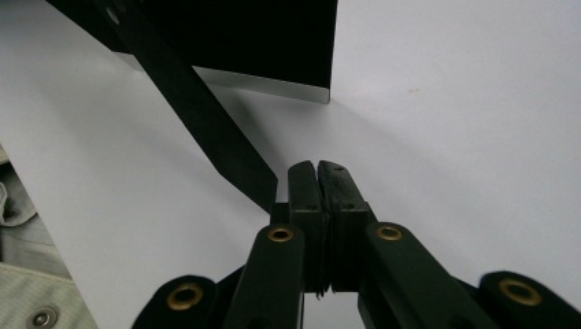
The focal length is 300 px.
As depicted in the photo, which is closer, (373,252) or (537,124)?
(373,252)

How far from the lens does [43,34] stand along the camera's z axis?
0.822 ft

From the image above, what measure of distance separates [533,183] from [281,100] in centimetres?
18.0

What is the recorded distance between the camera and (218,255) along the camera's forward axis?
7.38 inches

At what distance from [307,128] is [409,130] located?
0.072 m

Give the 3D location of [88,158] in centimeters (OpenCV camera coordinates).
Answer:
(-14.3, -0.5, 21.1)

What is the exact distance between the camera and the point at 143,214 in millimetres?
196

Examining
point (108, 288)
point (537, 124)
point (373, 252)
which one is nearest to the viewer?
point (373, 252)

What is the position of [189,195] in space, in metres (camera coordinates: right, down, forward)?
(-0.067, 0.020, 0.200)

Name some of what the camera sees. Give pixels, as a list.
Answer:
- strut (206, 122)

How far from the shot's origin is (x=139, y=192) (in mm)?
201

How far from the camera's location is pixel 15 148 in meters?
0.215

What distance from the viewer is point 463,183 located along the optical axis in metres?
0.198

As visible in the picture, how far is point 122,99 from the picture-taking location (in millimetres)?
227

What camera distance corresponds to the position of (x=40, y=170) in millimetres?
208

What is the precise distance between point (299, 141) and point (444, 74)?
12.4 cm

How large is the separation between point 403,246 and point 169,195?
17.1 centimetres

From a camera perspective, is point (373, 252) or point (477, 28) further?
point (477, 28)
